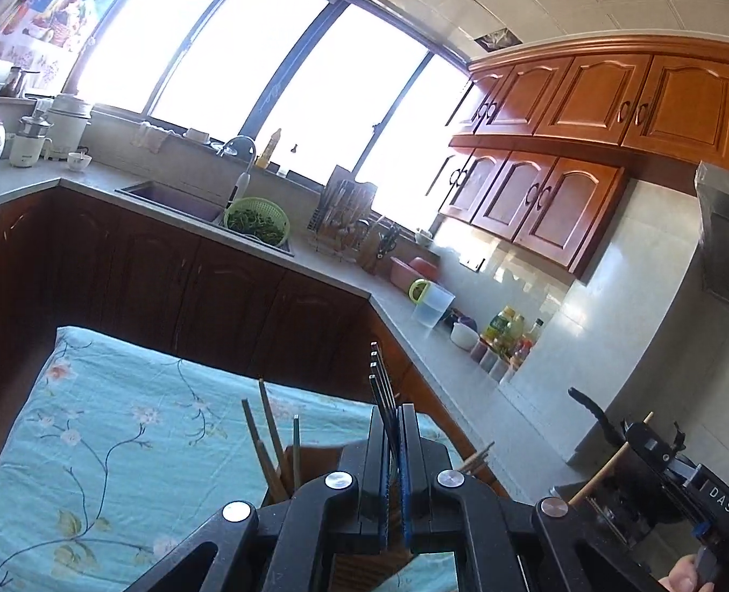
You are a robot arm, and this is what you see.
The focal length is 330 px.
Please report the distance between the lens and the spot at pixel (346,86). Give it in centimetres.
165.3cm
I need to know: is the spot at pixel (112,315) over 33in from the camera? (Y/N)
Y
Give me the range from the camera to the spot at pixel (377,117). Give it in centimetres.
177.9cm
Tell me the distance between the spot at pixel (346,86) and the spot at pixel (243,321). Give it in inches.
56.0in
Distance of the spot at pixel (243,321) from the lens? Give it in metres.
1.260m
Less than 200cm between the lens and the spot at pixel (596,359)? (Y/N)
Y
